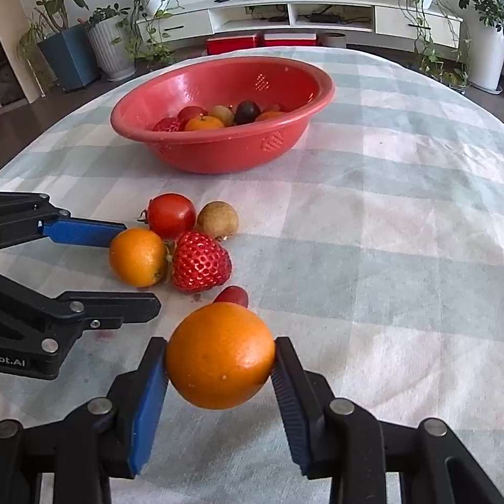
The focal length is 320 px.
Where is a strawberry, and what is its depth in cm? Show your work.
Pixel: (201, 265)
Endpoints: (172, 261), (230, 261)
Size in the image = 230 − 172 = 58 px
Actual size ≈ 3.4 cm
Depth = focal length × actual size ÷ size in the image = 320 × 3.4 ÷ 58 = 18.8 cm
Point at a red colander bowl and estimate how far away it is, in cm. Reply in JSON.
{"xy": [303, 89], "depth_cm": 26.7}
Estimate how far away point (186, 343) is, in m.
0.106
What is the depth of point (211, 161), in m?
0.228
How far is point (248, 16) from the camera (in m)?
1.713
